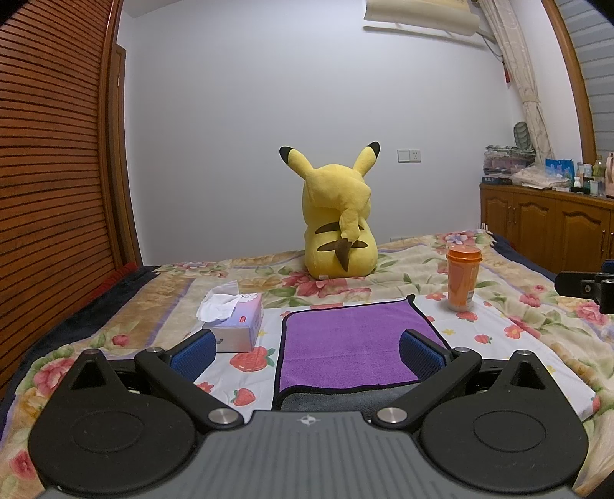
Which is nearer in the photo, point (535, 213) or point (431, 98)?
point (535, 213)

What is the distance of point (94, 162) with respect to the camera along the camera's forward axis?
70.9 cm

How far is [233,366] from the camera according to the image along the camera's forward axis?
1.462ft

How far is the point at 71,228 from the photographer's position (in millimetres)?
599

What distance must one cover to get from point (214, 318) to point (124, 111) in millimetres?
1983

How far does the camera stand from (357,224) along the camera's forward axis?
0.831m

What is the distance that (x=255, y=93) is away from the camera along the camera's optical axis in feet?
5.197

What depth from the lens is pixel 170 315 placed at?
659 mm

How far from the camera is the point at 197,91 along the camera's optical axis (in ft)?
5.076

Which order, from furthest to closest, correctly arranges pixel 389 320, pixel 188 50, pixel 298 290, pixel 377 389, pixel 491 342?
pixel 188 50
pixel 298 290
pixel 389 320
pixel 491 342
pixel 377 389

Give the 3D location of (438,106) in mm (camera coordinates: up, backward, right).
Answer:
(1122, -1640, 906)

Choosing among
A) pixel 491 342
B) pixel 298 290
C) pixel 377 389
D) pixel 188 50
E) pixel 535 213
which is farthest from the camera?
pixel 188 50

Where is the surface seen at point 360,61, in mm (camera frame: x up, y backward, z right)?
(1379, -1546, 339)

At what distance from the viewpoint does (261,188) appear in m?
1.770

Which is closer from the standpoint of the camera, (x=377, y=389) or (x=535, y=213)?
(x=377, y=389)

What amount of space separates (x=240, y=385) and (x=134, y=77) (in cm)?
223.2

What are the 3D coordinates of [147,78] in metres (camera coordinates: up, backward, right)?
(1.340, -1.475, -1.162)

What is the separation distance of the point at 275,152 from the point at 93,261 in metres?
1.309

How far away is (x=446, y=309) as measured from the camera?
57.9cm

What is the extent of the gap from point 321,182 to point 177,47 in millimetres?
1753

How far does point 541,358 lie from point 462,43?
2331 mm

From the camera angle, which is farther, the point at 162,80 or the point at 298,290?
the point at 162,80

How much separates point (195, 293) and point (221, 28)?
1865mm
